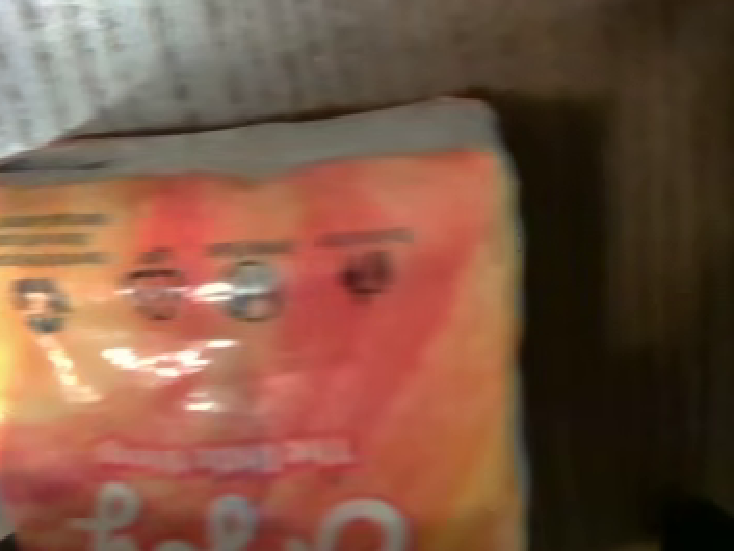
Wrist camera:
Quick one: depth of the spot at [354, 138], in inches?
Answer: 2.5 inches
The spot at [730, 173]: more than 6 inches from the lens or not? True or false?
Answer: False
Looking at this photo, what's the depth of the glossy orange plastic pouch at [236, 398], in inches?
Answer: 2.3 inches
